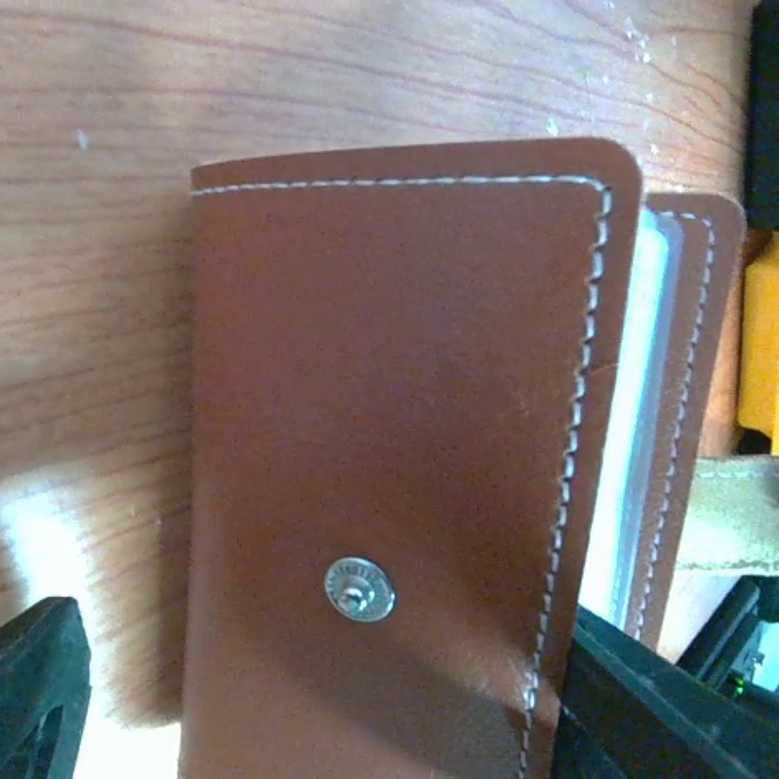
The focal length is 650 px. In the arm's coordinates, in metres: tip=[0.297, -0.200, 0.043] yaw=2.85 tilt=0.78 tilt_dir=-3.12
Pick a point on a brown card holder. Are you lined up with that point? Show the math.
Brown card holder: pixel (398, 415)
Where the gripper would land, going straight down: (302, 637)
Error right in the picture ≈ 0.003 m
Error up in the picture ≈ 0.035 m
Picture right, in the arm's axes = (cos(yaw), sin(yaw)) = (cos(2.85), sin(2.85)) = (-0.958, 0.287)
Picture up, in the arm's axes = (-sin(yaw), cos(yaw)) = (-0.287, -0.958)
Move = error right · picture right + error up · picture up = 0.003 · (-0.958, 0.287) + 0.035 · (-0.287, -0.958) = (-0.013, -0.033) m
Target = tip + move = (0.297, -0.200) + (-0.013, -0.033) = (0.284, -0.233) m
Distance to move = √((-0.013)² + (-0.033)²) = 0.035 m
Lined up (within 0.02 m)? 0.035 ≥ 0.02, so no
